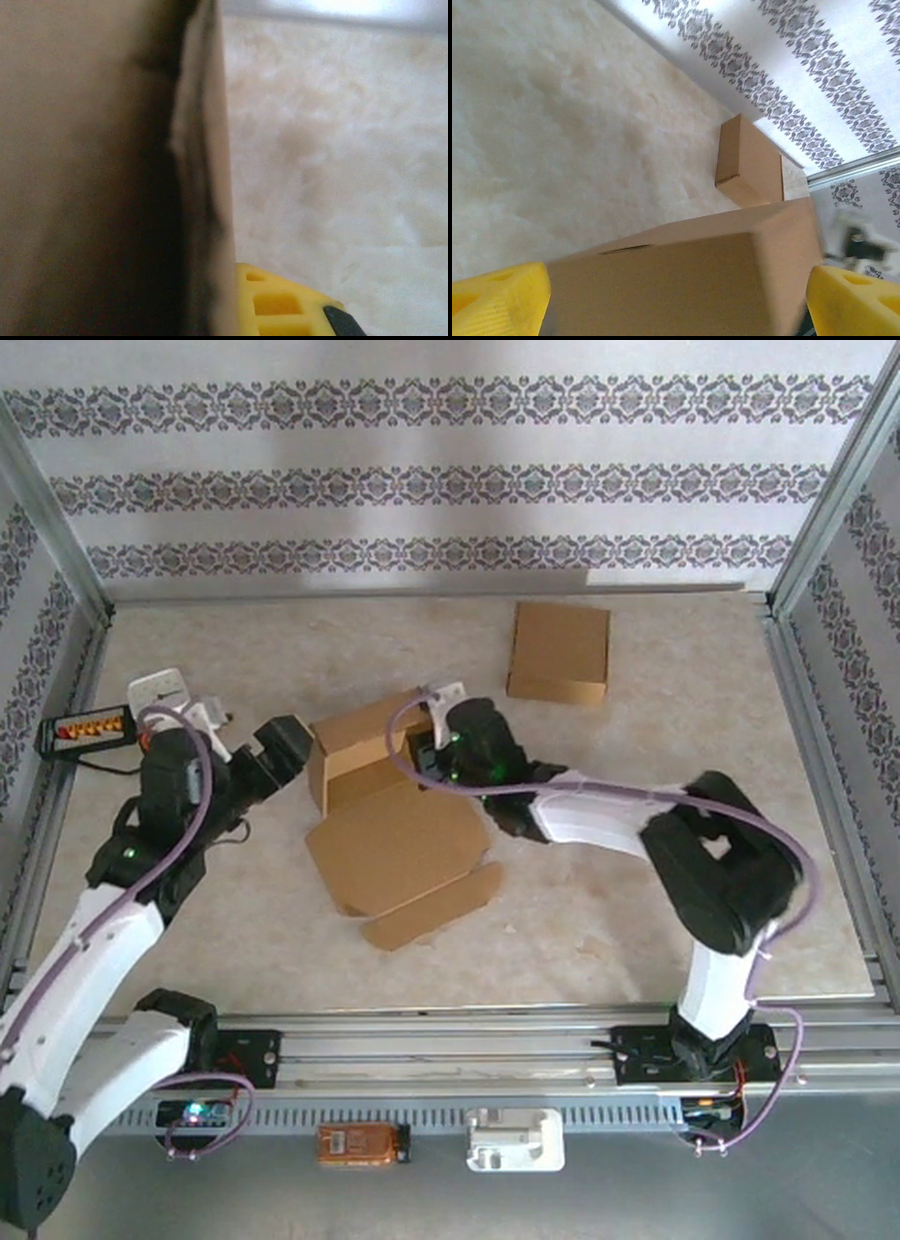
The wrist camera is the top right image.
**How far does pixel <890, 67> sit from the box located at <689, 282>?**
65.8 cm

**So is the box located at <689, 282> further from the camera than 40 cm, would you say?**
No

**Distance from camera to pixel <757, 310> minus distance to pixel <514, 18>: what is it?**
-22.2 cm

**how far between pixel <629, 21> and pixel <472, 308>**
54.8 cm

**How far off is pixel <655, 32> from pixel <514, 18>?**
25.8 cm

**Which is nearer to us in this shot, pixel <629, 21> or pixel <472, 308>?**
Pixel <472, 308>

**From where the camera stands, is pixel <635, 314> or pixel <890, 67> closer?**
Pixel <635, 314>

